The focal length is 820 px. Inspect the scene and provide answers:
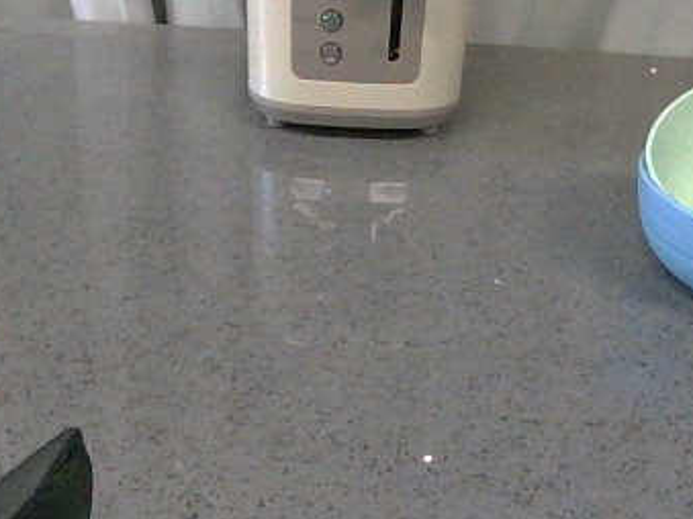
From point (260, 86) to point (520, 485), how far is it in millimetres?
360

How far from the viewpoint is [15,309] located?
1.281ft

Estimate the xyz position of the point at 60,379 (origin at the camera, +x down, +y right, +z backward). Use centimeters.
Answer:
(5.2, -12.3, -34.8)

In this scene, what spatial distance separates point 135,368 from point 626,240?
11.23 inches

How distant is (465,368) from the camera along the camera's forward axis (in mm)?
365

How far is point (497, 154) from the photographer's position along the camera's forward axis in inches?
22.48

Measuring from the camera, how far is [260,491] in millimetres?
297

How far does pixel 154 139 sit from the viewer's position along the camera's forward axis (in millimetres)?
573

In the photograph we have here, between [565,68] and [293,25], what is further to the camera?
[565,68]

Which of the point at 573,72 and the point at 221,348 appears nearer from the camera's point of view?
the point at 221,348

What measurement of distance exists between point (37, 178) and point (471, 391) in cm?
31.6

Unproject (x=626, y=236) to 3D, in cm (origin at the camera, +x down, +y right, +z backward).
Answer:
(-1.3, 16.4, -47.6)

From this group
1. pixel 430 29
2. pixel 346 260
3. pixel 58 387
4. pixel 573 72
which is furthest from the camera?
pixel 573 72

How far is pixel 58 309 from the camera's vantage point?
15.43 inches

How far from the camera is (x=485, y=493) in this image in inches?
11.84

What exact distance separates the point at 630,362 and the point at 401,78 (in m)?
0.267

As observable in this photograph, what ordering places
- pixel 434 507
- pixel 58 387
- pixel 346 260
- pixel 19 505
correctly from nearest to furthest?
1. pixel 19 505
2. pixel 434 507
3. pixel 58 387
4. pixel 346 260

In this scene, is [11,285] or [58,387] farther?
[11,285]

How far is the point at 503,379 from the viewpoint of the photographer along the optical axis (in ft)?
1.180

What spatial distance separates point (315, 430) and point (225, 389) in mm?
46

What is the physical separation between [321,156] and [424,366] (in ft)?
0.761

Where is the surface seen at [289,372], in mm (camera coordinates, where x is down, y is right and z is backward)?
(50, -25, -358)

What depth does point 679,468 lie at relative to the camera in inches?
12.40
